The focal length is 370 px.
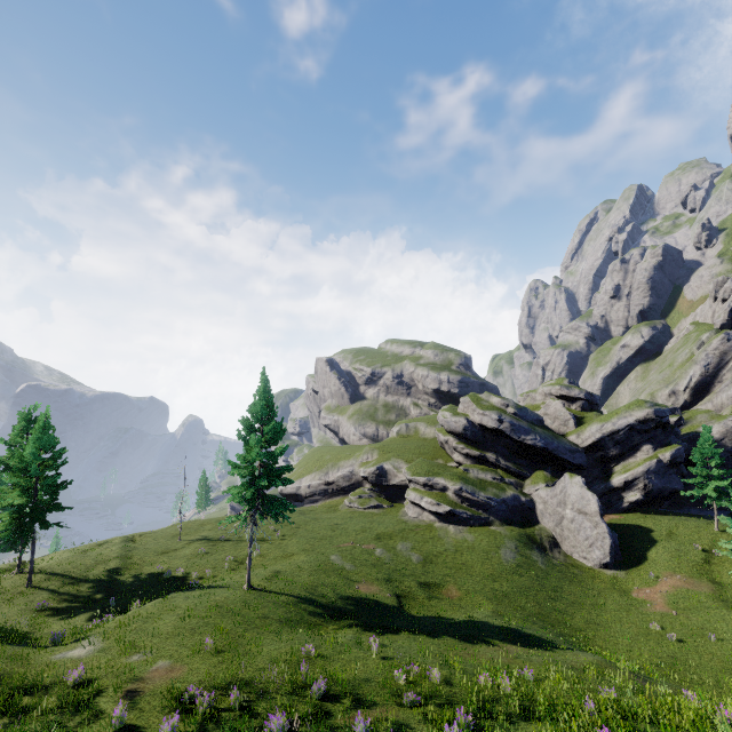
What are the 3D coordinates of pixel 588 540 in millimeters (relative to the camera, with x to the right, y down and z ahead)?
(22983, 18020, 37812)

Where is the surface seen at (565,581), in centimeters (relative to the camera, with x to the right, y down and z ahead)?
(1856, 2005, 3403)

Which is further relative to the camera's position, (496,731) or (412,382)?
(412,382)

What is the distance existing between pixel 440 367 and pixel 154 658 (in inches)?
2586

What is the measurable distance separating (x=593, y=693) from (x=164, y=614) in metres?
22.5

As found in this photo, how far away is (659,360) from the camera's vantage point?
73.0 m

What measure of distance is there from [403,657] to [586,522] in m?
29.1

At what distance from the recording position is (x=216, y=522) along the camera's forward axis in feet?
144

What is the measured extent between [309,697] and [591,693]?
13.2 m

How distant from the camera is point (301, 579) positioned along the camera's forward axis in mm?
28359

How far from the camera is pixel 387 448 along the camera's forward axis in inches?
2259

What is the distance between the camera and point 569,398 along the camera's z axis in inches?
2202

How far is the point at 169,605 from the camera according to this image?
2148cm

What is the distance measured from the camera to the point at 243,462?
25984 mm

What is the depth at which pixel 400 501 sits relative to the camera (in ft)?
171

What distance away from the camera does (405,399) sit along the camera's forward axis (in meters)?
77.0

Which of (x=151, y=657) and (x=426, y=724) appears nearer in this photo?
(x=426, y=724)

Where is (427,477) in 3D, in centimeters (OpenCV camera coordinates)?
(756, 1378, 4522)

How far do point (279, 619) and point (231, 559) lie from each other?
13429mm

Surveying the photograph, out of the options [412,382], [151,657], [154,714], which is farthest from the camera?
[412,382]

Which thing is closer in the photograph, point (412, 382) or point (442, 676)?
point (442, 676)

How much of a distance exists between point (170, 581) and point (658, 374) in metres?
77.4

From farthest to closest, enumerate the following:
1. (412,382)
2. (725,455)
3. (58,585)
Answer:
1. (412,382)
2. (725,455)
3. (58,585)
